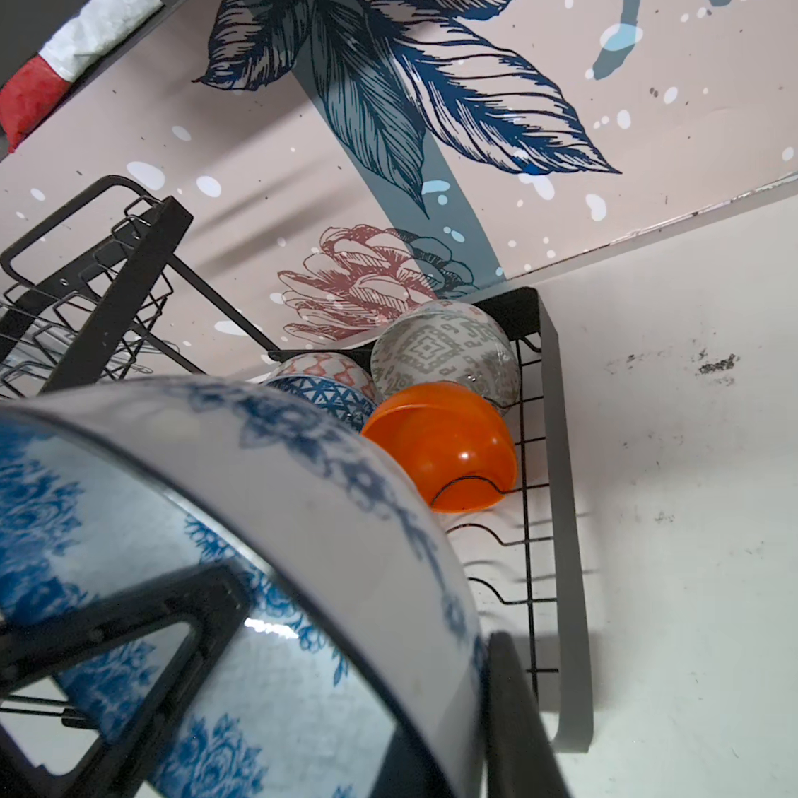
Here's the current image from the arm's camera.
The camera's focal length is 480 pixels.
whats the distance gripper tips -> the orange bowl near (435,425)
[A] 16 inches
[B] 9 inches
[C] 5 inches
Answer: [B] 9 inches
